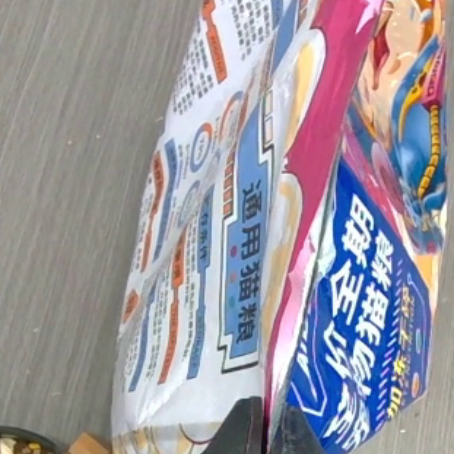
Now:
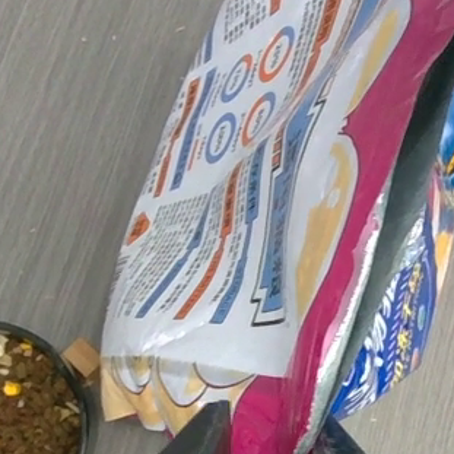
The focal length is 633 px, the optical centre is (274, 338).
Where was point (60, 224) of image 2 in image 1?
[61, 320]
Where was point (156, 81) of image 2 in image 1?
[141, 171]
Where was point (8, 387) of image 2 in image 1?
out of view
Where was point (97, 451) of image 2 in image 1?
out of view
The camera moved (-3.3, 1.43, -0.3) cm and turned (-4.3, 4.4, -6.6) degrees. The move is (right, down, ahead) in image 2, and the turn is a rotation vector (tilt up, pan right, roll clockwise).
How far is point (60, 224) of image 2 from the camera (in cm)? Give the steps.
Match in image 1: (61, 320)
Lens distortion: small
With the camera's turn undone = (61, 320) rotated by (4.3, -4.4, 6.6) degrees = (10, 243)
Parallax in x = 10 - 60 = -50 px
Pixels from centre = 10 - 274 = -264 px
Depth = (focal length * move right - pixels from centre * move ahead) / parallax = (633 * (-3.3) - (-264) * (-0.3)) / (-50) = (-2088.9 - 79.2) / (-50) = -2168.1 / (-50) = 43.4 cm
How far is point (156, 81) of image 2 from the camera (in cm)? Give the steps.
Match in image 1: (141, 171)
Lens distortion: small
With the camera's turn undone = (141, 171) rotated by (4.3, -4.4, 6.6) degrees = (109, 98)
Parallax in x = 109 - 156 = -47 px
Pixels from centre = 109 - 274 = -165 px
Depth = (focal length * move right - pixels from centre * move ahead) / parallax = (633 * (-3.3) - (-165) * (-0.3)) / (-47) = (-2088.9 - 49.5) / (-47) = -2138.4 / (-47) = 45.5 cm
